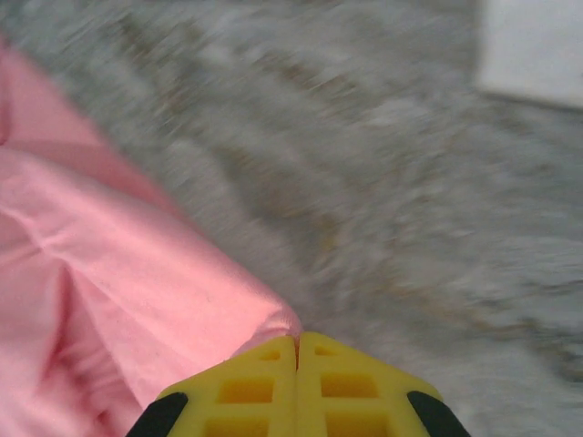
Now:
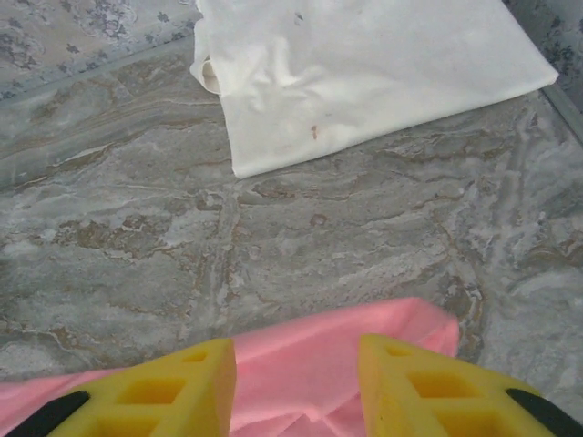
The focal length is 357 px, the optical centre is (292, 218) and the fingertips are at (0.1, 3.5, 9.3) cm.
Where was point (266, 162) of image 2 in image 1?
[518, 84]
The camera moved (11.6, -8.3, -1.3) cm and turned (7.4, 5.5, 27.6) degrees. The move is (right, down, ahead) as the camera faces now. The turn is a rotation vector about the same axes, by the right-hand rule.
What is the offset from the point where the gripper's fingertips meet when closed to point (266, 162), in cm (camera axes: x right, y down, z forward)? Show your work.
In image 1: (518, 84)
Lens distortion: small
With the camera's turn undone = (518, 84) rotated by (-7.4, -5.5, -27.6) degrees = (396, 65)
Parallax in x = 396 − 266 = 130 px
Pixels from centre = 396 − 292 = 104 px
Depth = (focal length × move right − pixels from centre × move ahead) / parallax = (357 × 11.6 − 104 × (-1.3)) / 130 = (4141.2 − (-135.2)) / 130 = 4276.4 / 130 = 32.9 cm
Right of the camera = (x − centre x) × depth / focal length = (266 − 292) × 32.9 / 357 = -2.4 cm
Down from the camera = (y − centre y) × depth / focal length = (162 − 218) × 32.9 / 357 = -5.2 cm
Offset = (right, down, depth) − fingertips = (-2.4, -5.2, 32.9) − (0.1, 3.5, 9.3) = (-2.5, -8.7, 23.6) cm
Is that point where the fingertips would close? no
